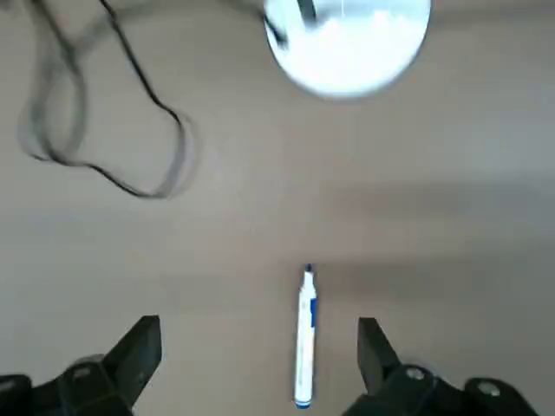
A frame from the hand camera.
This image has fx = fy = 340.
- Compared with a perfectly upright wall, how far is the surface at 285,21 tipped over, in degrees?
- about 87°
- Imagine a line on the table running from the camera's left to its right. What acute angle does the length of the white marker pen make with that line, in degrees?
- about 87°
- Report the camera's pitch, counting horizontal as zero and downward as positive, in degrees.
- about 82°
